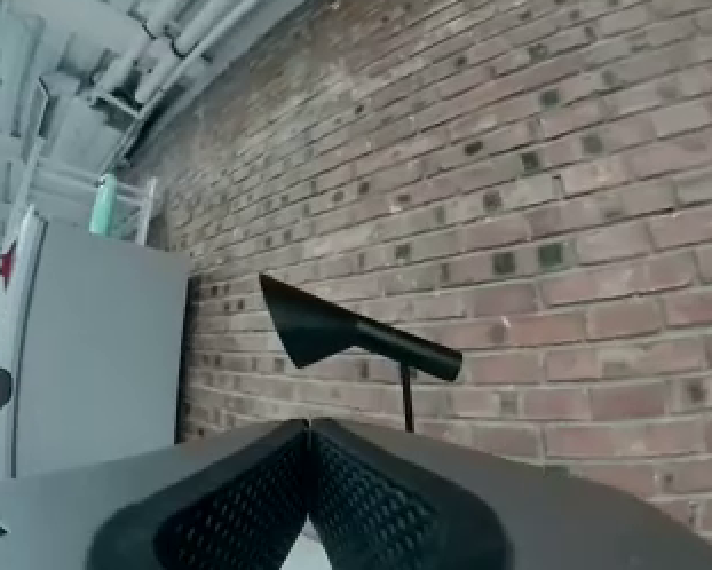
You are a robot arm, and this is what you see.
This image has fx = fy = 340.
Of point x=216, y=376 and point x=65, y=303, is the latter farther from the camera?
No
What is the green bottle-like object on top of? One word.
Cabinet
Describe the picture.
A gripper's dark textured fingers point toward a black angled lamp in front of a brick wall, with a grey cabinet on the left and pipes along the ceiling.
What's the range from the camera to point x=291, y=200?
933 mm
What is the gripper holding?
Nothing visible
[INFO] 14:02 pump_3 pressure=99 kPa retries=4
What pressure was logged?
99 kPa
Can you tell how far point x=255, y=136 is from the camera?
1108 mm
Find the depth of the lamp at pixel x=344, y=328.
476 mm
